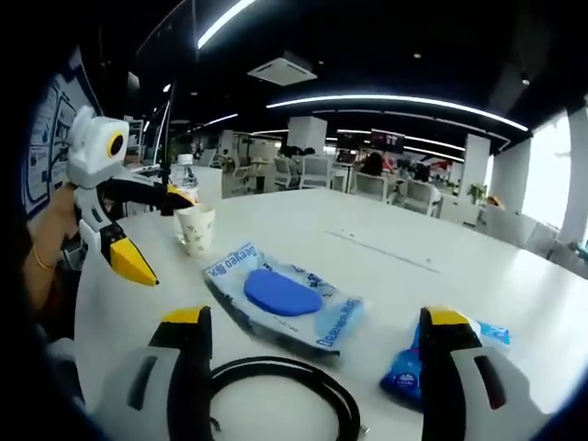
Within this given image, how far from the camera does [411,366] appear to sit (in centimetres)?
11.7

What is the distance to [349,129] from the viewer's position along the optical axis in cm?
456.7

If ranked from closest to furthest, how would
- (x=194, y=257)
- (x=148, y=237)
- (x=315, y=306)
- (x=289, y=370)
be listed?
1. (x=289, y=370)
2. (x=315, y=306)
3. (x=194, y=257)
4. (x=148, y=237)

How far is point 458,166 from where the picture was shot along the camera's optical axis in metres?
3.47

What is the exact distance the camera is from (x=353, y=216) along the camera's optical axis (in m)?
0.68

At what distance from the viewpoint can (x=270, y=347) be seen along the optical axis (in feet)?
0.56

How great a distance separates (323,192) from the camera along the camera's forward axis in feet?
3.61

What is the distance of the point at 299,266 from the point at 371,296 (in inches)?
5.18

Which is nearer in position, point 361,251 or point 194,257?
point 194,257

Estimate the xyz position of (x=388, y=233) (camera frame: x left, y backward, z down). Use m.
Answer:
(-0.235, -0.541, 0.027)

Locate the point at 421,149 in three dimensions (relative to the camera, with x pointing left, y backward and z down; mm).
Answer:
(-2855, -4075, -1910)

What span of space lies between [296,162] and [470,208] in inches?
119.40

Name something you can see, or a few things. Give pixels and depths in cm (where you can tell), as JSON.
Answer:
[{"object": "clear plastic water bottle", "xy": [186, 176]}, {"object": "paper cup", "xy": [195, 227], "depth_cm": 27.8}]

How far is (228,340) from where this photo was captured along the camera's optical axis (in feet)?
0.55

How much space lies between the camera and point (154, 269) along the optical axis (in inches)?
9.75

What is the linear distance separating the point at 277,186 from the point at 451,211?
3060mm

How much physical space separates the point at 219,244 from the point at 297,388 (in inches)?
12.45

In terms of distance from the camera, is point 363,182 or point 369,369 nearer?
point 369,369
